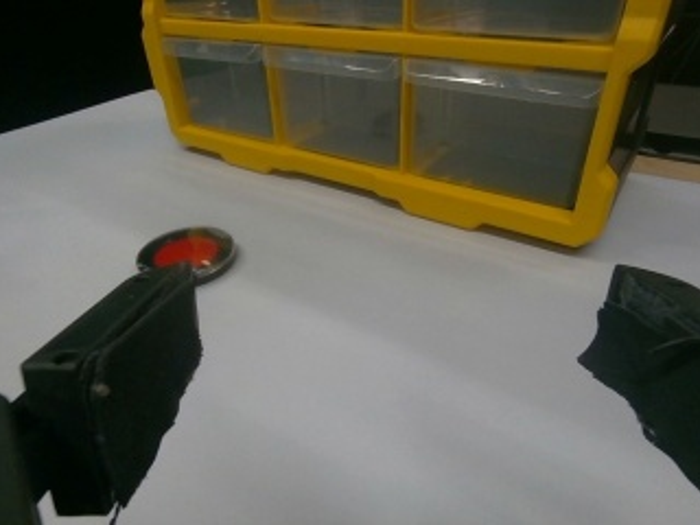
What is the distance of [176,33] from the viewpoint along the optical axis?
40.3 cm

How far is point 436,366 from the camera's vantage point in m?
0.225

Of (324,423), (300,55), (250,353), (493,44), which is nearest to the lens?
(324,423)

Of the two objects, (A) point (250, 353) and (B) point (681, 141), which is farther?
(B) point (681, 141)

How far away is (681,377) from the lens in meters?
0.074

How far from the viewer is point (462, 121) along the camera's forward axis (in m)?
0.302

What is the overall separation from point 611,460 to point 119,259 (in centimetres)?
29.7

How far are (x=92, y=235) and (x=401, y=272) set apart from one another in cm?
22.6

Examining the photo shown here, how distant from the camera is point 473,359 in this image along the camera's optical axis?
8.91 inches

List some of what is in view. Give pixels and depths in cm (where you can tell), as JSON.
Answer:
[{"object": "disc", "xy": [187, 252]}, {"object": "cabinet", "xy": [401, 99], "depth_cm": 31.5}]

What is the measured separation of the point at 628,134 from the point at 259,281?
0.799 feet

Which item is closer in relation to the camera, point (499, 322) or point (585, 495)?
point (585, 495)

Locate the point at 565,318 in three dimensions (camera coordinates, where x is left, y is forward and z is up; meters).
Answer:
(-0.112, 0.247, -0.029)

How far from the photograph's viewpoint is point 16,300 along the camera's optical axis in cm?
28.2

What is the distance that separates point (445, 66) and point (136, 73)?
0.647 metres

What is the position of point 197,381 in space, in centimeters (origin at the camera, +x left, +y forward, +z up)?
(7.1, 22.2, -5.6)

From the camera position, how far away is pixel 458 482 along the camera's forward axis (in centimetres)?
17.6

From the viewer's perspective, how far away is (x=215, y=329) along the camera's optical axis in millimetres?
253
